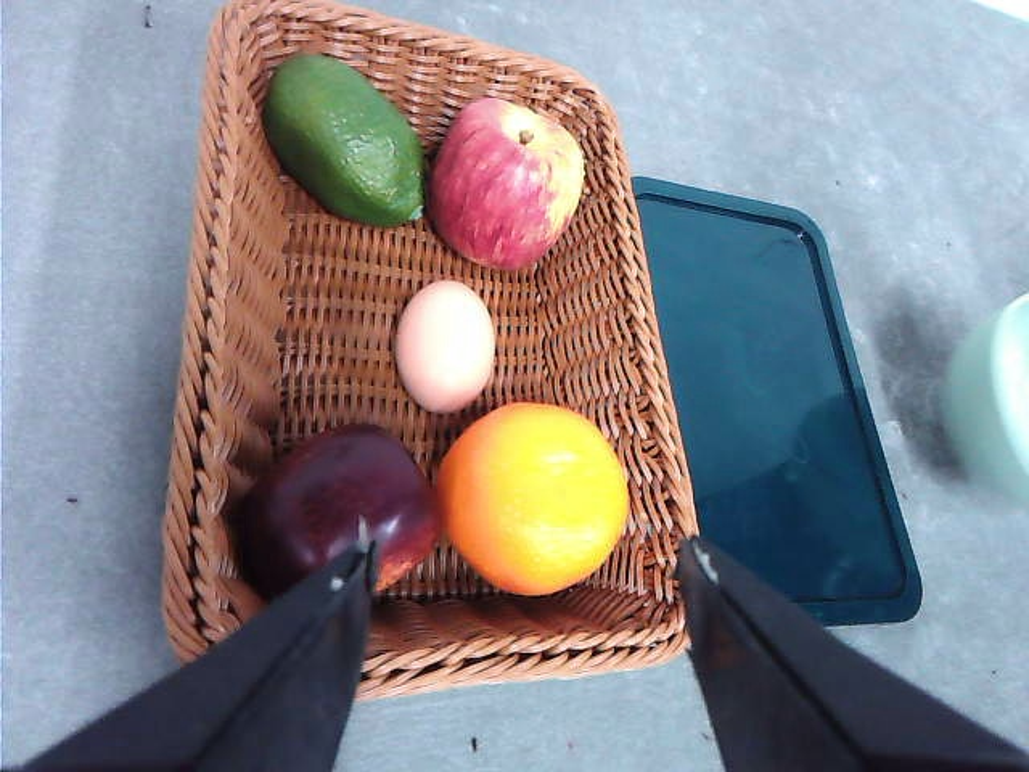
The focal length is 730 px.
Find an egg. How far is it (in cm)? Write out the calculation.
Location: (446, 344)
Edge pixels: (446, 280), (446, 412)
Apparent size = 412 - 280 = 132 px
Physical size ≈ 5.8 cm
Depth = focal length · physical size / apparent size = 730 · 5.8 / 132 = 32.1 cm
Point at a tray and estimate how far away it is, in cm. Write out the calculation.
Location: (772, 404)
Edge pixels: (709, 192), (830, 624)
Apparent size = √((830 - 709)² + (624 - 192)²) = 449 px
Physical size ≈ 27.0 cm
Depth = focal length · physical size / apparent size = 730 · 27.0 / 449 = 43.9 cm
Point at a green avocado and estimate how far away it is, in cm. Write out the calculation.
Location: (341, 140)
Edge pixels: (306, 188), (387, 99)
Apparent size = √((387 - 306)² + (188 - 99)²) = 120 px
Physical size ≈ 5.5 cm
Depth = focal length · physical size / apparent size = 730 · 5.5 / 120 = 33.5 cm
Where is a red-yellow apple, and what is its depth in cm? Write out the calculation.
Location: (507, 180)
Edge pixels: (468, 259), (539, 115)
Apparent size = √((539 - 468)² + (259 - 115)²) = 161 px
Physical size ≈ 7.5 cm
Depth = focal length · physical size / apparent size = 730 · 7.5 / 161 = 34.0 cm
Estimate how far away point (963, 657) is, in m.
0.418
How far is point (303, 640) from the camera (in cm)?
9.2
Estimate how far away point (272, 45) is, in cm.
33.2
